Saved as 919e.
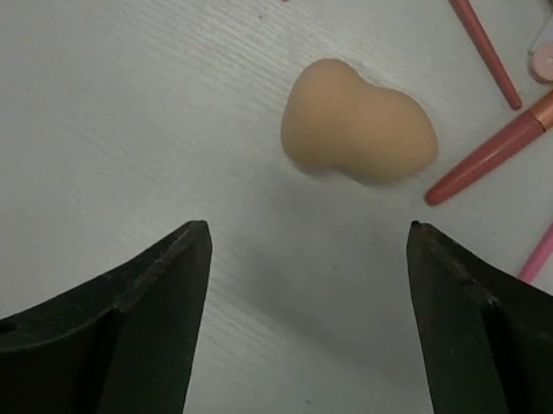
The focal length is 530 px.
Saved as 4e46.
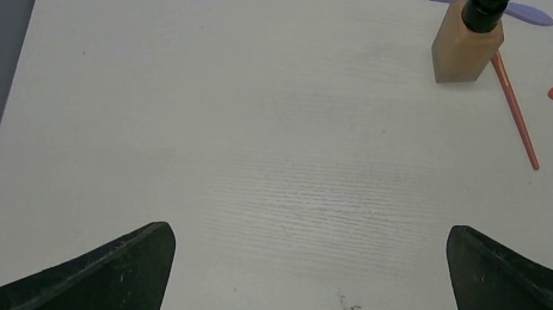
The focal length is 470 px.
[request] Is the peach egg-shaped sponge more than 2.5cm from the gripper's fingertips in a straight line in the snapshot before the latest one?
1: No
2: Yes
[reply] 2
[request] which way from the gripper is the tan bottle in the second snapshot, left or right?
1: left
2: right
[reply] 2
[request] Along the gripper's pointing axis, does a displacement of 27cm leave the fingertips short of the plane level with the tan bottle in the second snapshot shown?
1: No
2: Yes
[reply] 1
